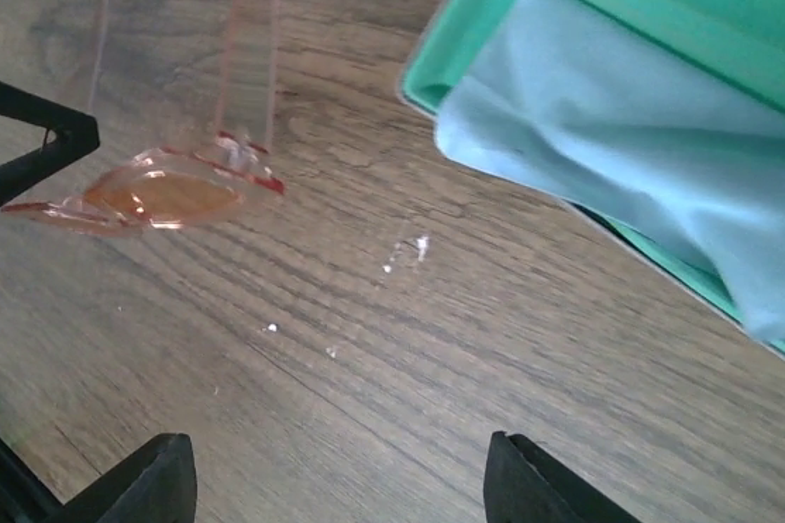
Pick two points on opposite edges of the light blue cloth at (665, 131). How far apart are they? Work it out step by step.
True size: about 5.2 cm
Opposite edges: (614, 218), (702, 70)
Apparent size = sqrt((702 - 614)^2 + (218 - 70)^2) = 172 px
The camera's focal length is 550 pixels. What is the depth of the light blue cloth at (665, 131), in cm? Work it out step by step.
Depth = focal length * true size / apparent size = 550 * 5.2 / 172 = 16.6 cm
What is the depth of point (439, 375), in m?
0.223
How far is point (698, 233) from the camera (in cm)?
16.8
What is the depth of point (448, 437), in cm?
22.2
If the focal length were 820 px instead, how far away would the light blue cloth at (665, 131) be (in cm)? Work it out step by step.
Depth = focal length * true size / apparent size = 820 * 5.2 / 172 = 24.8 cm
